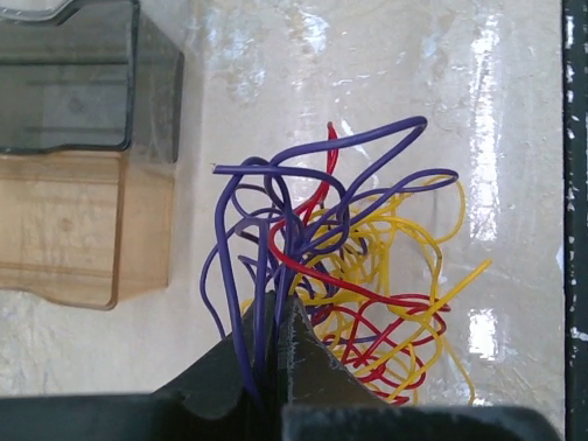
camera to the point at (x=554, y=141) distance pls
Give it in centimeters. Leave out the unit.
25
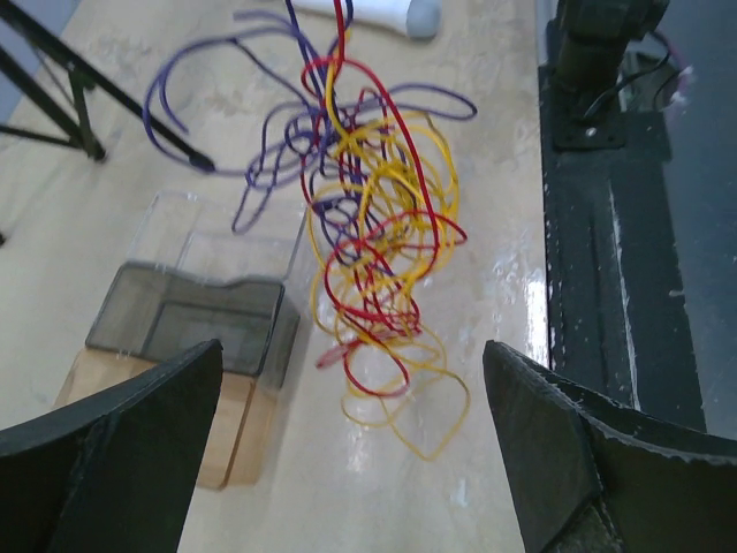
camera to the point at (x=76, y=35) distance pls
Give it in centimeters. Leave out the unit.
68
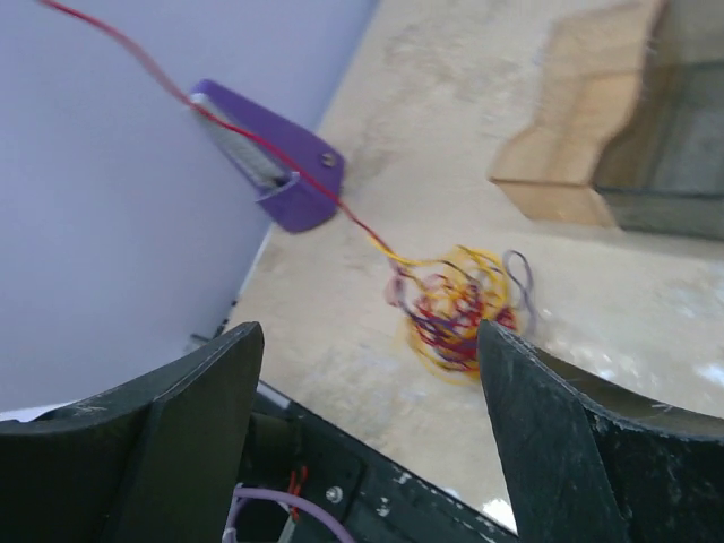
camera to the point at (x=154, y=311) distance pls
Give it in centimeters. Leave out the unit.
62
